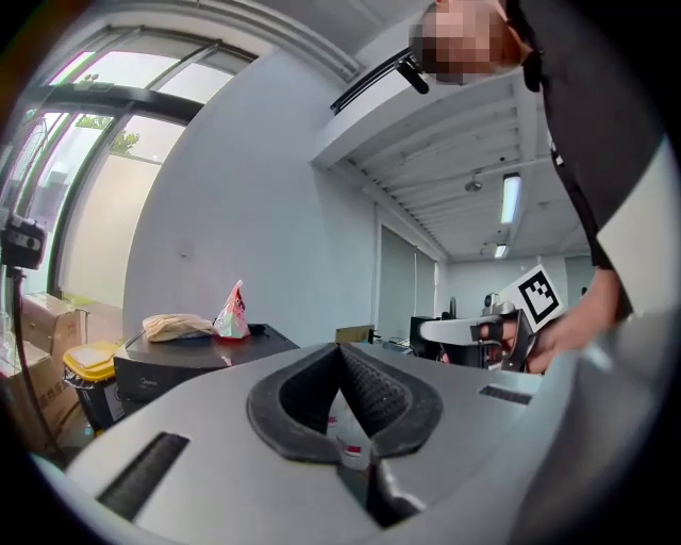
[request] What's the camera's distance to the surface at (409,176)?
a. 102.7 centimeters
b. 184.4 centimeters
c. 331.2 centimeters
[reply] b
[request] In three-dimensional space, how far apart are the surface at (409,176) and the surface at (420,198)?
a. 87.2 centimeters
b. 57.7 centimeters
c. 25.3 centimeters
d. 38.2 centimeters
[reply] b
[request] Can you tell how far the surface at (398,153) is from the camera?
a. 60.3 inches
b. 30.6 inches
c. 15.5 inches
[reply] a
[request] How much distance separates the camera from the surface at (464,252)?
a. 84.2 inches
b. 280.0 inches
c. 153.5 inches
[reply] c
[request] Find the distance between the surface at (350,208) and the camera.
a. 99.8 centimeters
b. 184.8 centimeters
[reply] b
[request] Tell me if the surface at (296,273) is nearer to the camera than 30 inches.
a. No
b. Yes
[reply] a
